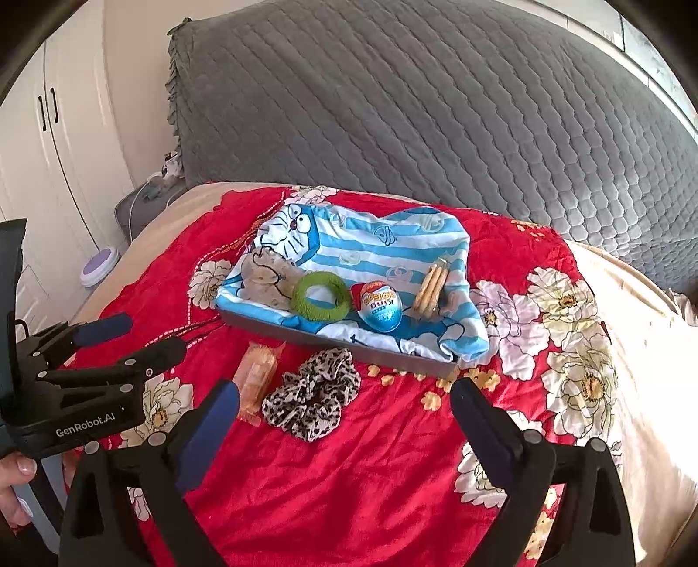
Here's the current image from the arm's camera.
Query: Tell me the distance between the camera and pixel <154, 407>.
Result: Approximately 264 mm.
Query: camera to pixel <261, 395> distance pls
Result: Depth: 263 mm.
Query: Distance, pixel <522, 388> to pixel <441, 432>?
Result: roughly 108 mm
Query: In terms of distance to the camera, which is greater: pixel <341, 88> or pixel <389, 353>?
Result: Pixel <341, 88> is further away.
Query: What is the Euclidean distance between pixel <389, 353> and pixel <154, 407>?
Result: About 306 mm apart.
Query: Work out whether pixel <522, 388> or pixel <121, 269> is the more distant one.
Result: That would be pixel <121, 269>.
Query: How far back from the lens is pixel <441, 432>?
Result: Around 235 mm.
